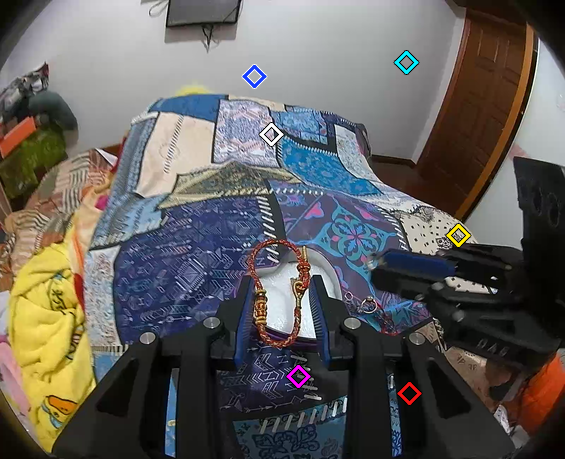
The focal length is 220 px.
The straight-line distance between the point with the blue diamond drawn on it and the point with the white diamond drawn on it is 849 millimeters.
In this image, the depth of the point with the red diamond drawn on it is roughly 46 millimeters.
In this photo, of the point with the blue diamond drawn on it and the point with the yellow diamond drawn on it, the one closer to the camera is the point with the yellow diamond drawn on it.
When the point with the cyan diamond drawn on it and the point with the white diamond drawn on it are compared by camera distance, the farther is the point with the cyan diamond drawn on it.
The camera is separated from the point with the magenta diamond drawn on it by 152 millimeters.
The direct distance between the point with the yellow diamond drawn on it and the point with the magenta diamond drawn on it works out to 365 millimeters.
